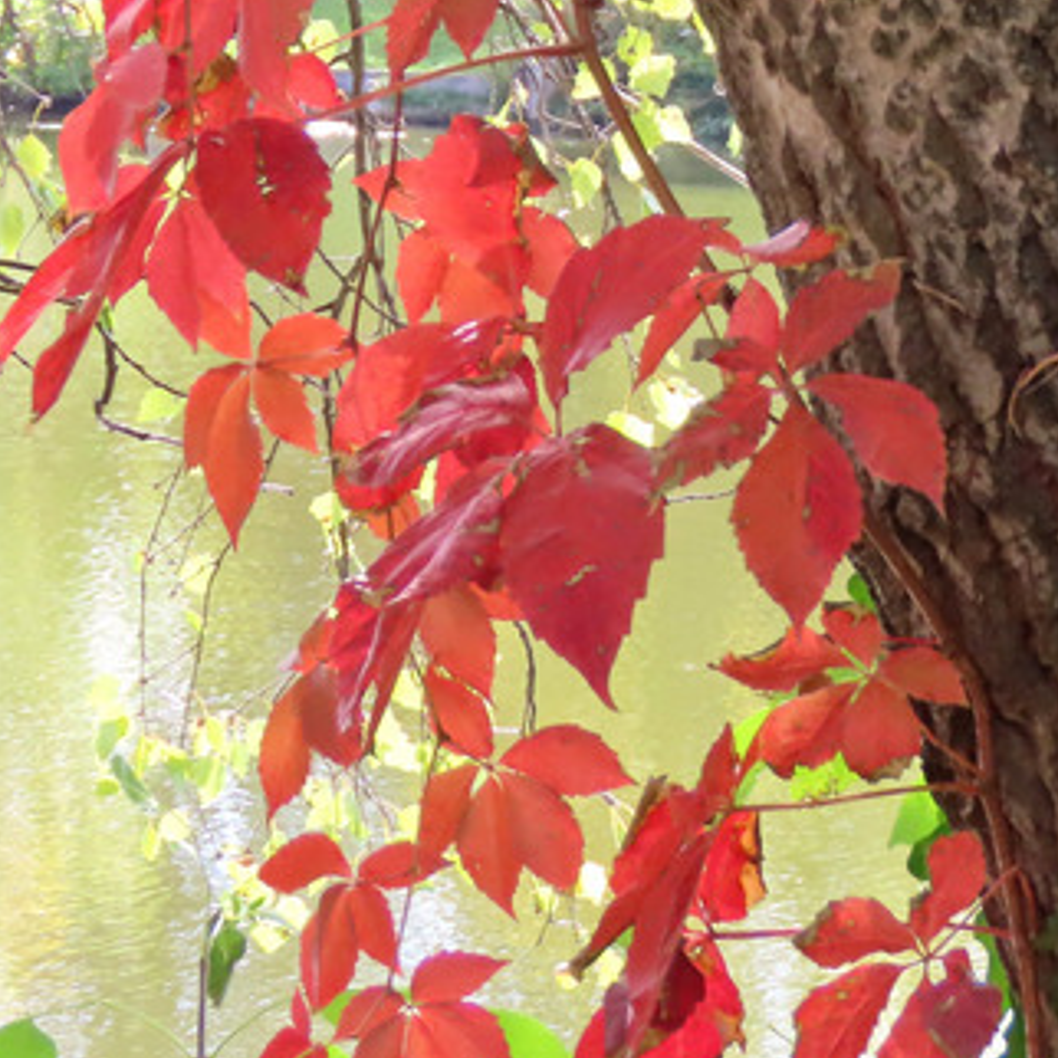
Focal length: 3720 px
How far away from the viewer does the reddish-orange leaf @ (583, 547) sit in centimeters? Leave out the unit.
101.9

width of the reddish-orange leaf @ (583, 547) in centimeters? Leave out the unit.
4.5

